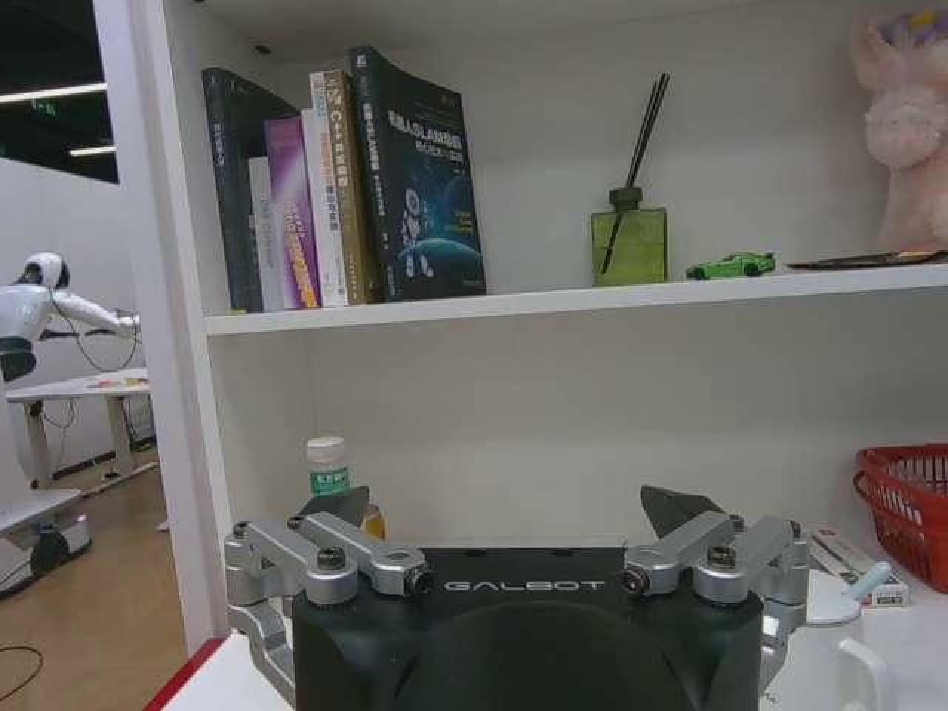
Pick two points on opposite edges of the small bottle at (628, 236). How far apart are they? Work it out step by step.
Actual span: about 8.5 cm
Opposite edges: (593, 236), (665, 236)
Apparent span = 665 - 593 = 72 px
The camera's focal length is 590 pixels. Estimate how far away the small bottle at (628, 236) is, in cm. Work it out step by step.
Depth = focal length * actual span / apparent span = 590 * 8.5 / 72 = 69.7 cm
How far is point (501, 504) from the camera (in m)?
0.82
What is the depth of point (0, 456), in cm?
244.3
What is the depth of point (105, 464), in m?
4.40
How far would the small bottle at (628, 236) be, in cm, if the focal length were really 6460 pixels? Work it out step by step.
Depth = focal length * actual span / apparent span = 6460 * 8.5 / 72 = 762.6 cm
